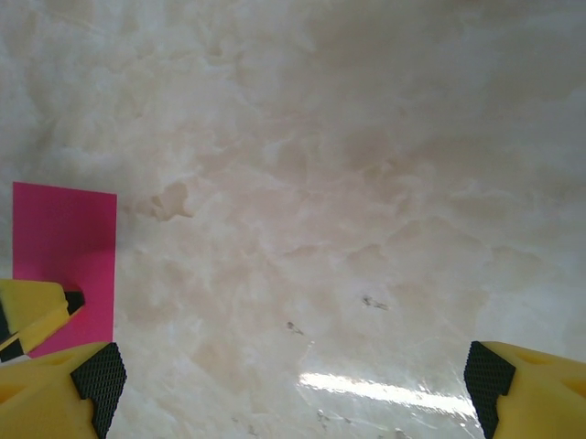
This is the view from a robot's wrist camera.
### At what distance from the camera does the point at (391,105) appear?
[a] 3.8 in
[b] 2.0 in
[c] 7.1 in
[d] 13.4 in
c

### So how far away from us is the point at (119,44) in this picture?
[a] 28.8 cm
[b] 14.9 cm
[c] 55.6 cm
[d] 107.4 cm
a

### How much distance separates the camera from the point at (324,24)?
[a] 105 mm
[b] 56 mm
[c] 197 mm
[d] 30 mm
c

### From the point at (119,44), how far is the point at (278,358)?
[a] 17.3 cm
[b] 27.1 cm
b

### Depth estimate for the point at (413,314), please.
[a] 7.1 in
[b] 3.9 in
a

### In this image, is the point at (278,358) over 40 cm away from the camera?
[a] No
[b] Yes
a

